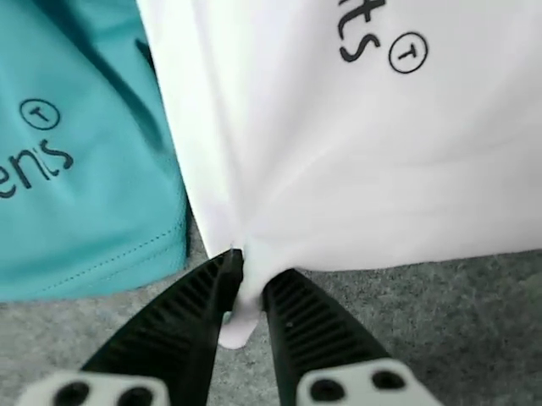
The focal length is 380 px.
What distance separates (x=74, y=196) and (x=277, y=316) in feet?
0.325

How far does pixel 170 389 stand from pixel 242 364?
0.101m

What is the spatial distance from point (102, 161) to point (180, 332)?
0.081 meters

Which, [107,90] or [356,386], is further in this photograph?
[107,90]

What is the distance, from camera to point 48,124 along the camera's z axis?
134mm

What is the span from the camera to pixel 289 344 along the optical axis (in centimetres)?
9.0

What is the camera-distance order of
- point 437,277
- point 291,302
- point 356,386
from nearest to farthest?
point 356,386 → point 291,302 → point 437,277

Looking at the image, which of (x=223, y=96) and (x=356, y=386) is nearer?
(x=356, y=386)

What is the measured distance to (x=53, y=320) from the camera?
17.3 centimetres

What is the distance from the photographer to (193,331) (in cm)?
9.2

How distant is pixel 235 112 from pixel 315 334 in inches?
2.92

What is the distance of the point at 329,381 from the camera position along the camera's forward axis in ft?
0.247

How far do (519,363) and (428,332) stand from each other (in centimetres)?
4.0

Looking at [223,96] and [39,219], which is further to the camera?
[39,219]

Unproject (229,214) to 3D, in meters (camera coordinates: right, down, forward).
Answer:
(-0.011, 0.006, 0.139)

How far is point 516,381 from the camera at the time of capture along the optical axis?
0.161 metres

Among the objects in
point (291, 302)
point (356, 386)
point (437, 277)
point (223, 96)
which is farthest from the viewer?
point (437, 277)

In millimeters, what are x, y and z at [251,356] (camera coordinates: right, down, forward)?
(-4, 69, 168)

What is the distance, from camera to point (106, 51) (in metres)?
0.130

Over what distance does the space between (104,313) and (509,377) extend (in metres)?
0.174

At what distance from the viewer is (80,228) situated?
0.513 ft

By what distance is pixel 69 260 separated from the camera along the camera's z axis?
0.157 metres

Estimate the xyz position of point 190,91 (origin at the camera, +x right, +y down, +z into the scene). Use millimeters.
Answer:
(-23, -35, 127)
